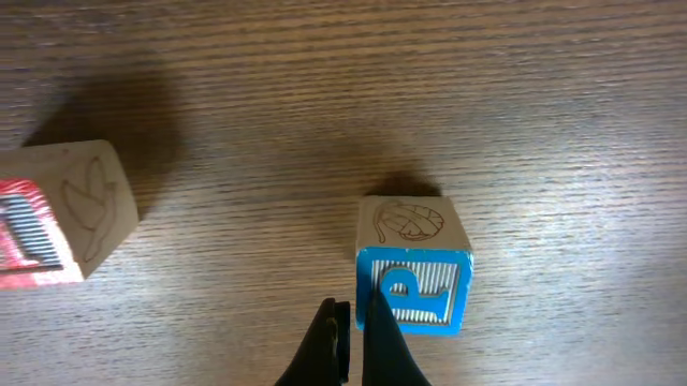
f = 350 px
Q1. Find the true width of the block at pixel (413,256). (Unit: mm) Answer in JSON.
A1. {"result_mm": 31}

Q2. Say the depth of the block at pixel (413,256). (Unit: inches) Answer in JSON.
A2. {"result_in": 4}

